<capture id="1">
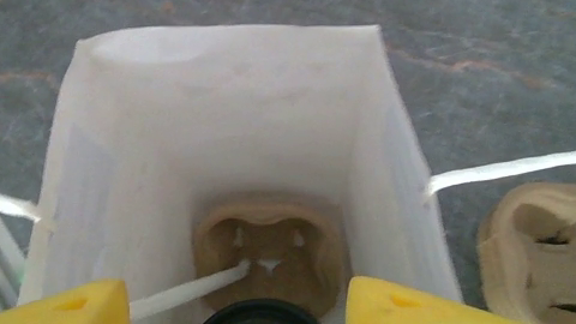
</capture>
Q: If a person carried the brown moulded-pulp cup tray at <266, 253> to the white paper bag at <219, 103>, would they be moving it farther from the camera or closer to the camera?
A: closer
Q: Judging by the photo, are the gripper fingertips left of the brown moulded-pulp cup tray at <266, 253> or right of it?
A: left
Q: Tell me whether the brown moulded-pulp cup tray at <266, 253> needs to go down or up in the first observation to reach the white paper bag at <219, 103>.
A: up
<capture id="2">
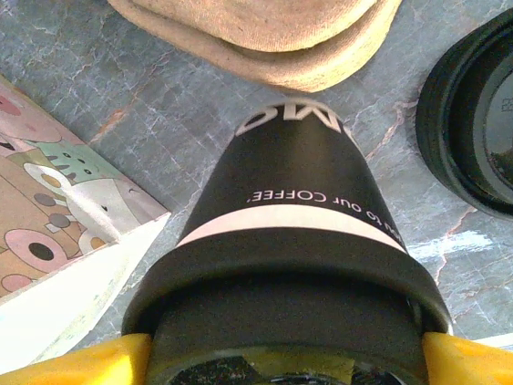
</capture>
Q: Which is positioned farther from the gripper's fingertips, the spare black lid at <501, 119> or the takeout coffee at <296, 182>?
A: spare black lid
